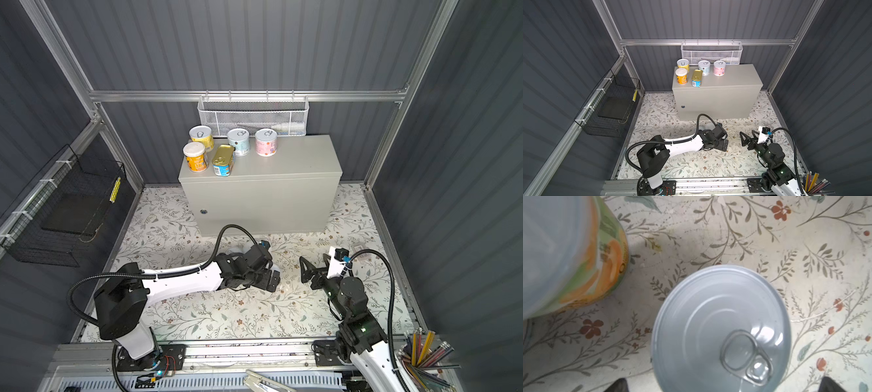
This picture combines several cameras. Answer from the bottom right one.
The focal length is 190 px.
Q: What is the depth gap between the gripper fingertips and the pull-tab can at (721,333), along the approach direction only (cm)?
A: 1.7 centimeters
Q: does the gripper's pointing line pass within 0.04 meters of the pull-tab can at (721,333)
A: yes
